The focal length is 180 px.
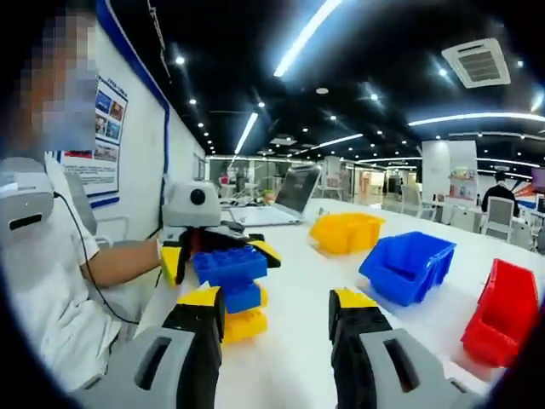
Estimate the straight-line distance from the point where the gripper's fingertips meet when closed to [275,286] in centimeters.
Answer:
15.9

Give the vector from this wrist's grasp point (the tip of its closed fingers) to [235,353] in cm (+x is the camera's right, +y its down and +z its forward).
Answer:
(-5.2, 9.2, 0.5)

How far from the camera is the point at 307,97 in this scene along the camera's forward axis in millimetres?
3126

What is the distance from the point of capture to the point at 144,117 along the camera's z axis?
1.822 m

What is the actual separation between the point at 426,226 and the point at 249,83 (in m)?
3.357

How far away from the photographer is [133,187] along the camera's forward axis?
178.7cm

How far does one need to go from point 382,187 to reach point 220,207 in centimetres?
529.0

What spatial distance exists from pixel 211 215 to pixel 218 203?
0.78 inches

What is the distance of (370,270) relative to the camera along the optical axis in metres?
0.245

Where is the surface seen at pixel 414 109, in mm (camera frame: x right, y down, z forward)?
(2837, -1988, 2457)

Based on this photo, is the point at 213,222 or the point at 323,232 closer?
the point at 213,222

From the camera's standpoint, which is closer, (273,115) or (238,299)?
(238,299)

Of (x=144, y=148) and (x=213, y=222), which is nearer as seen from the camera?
(x=213, y=222)

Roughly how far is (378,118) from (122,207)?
508.0 cm

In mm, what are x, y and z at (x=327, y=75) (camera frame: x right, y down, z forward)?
(840, -2144, 2283)

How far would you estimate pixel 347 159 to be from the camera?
195.99 inches

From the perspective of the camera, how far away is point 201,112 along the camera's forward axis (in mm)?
3737

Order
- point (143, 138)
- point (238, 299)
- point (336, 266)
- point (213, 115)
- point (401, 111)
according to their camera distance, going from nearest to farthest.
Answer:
point (238, 299), point (336, 266), point (143, 138), point (401, 111), point (213, 115)

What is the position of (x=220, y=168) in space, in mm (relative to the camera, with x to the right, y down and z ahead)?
(-1813, -1230, 5542)

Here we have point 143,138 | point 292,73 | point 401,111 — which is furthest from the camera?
point 401,111

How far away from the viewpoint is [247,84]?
2750 mm

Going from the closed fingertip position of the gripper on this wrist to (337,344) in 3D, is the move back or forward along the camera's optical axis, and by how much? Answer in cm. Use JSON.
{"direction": "back", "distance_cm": 6.4}

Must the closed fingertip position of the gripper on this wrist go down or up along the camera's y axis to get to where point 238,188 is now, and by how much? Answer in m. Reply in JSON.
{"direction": "up", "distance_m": 0.187}

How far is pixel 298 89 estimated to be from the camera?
2871 mm

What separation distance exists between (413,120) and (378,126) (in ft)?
3.403

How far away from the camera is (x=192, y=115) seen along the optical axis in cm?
374.4

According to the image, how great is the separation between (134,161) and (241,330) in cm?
255.4
